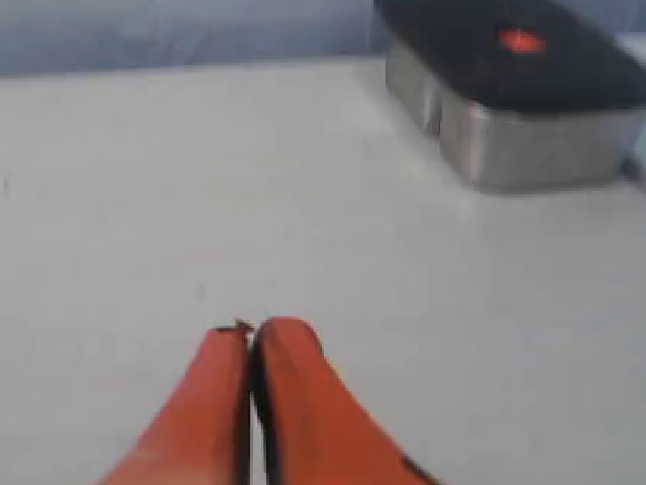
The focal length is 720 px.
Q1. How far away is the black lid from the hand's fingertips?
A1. 16.6 inches

